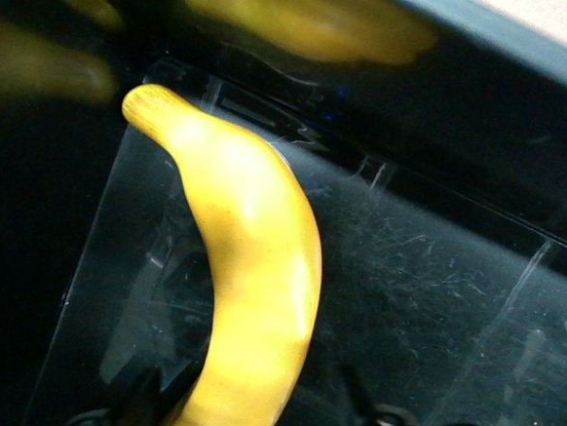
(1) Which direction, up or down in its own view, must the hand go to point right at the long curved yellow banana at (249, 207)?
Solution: up
